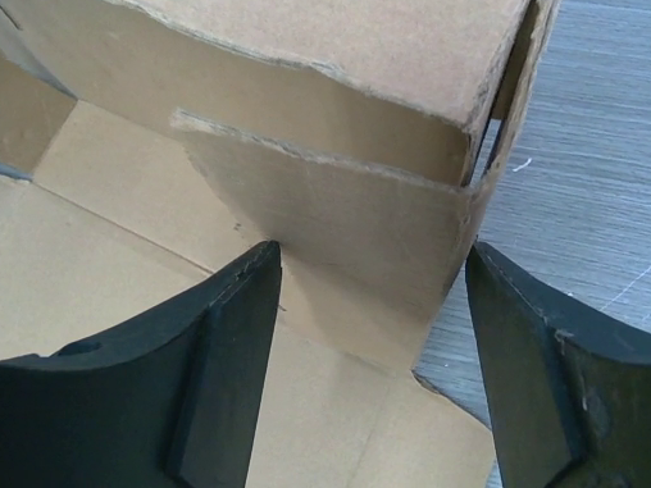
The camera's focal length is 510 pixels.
gripper has to go right for the brown cardboard box located at 322,48? Return JSON.

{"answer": false}

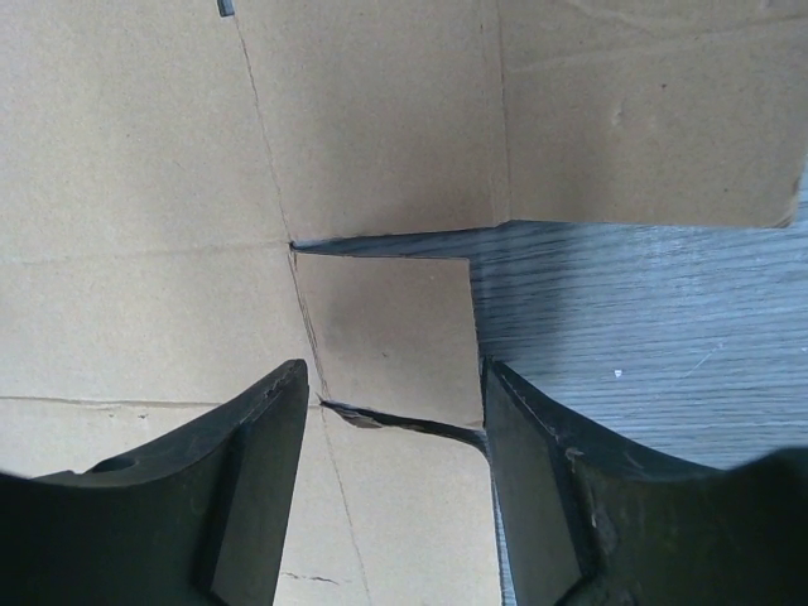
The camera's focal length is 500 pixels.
gripper has to go right for the brown cardboard box located at 181,139? Return JSON.

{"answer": false}

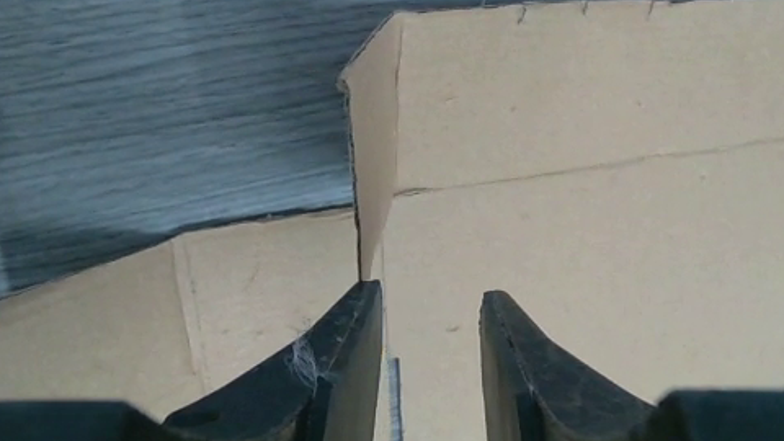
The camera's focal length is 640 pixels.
gripper has to go right for the brown cardboard box located at 678,177? Return JSON.

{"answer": true}

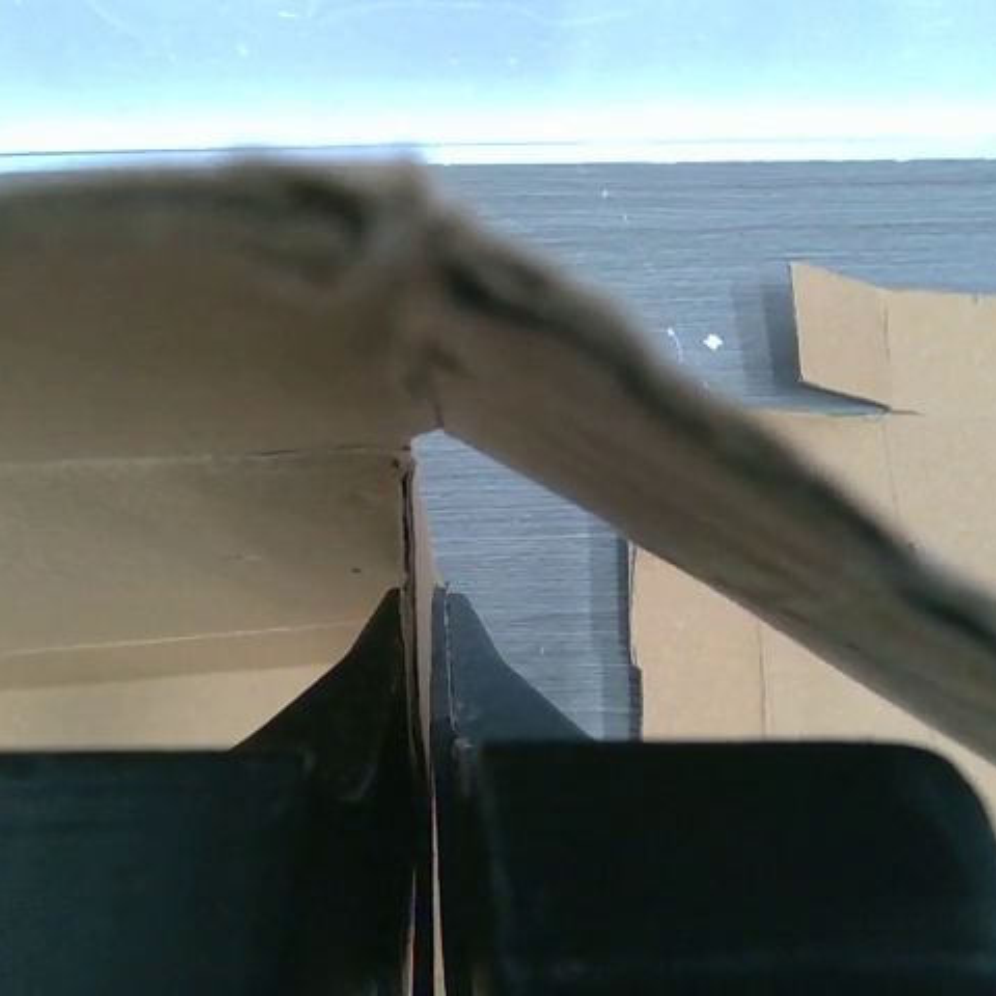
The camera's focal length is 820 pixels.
gripper has to go right for the cardboard located at 980,457? Return JSON.

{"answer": true}

